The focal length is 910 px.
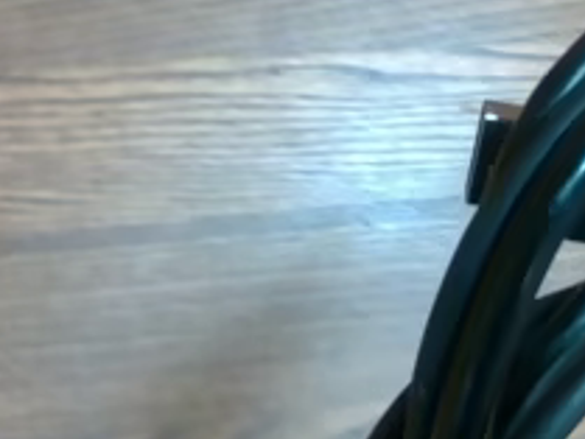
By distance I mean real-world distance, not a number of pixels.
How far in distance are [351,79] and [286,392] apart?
149mm

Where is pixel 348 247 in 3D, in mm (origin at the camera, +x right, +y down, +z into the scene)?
(27, 13, 427)

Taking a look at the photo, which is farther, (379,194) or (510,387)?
(379,194)

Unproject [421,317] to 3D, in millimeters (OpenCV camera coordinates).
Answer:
(61, 46, 424)

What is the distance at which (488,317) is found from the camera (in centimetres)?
9.4

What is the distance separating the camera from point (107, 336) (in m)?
0.421

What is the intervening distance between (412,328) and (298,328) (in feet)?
0.174

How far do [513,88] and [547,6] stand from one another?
0.046m

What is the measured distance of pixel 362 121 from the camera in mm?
434

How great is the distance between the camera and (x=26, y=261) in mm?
424

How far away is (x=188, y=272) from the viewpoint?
424 millimetres

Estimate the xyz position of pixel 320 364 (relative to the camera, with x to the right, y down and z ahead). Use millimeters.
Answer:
(14, 67, 422)

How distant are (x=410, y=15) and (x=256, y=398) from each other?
7.68 inches

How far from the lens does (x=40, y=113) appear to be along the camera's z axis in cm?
43.0

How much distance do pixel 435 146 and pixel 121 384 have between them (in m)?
0.178

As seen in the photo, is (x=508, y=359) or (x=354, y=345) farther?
(x=354, y=345)

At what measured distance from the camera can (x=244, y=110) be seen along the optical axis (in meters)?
0.433

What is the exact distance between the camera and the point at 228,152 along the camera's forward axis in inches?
16.95

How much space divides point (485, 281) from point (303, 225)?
33.4 centimetres

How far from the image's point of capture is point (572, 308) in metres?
0.094

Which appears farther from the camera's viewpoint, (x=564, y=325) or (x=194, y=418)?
(x=194, y=418)
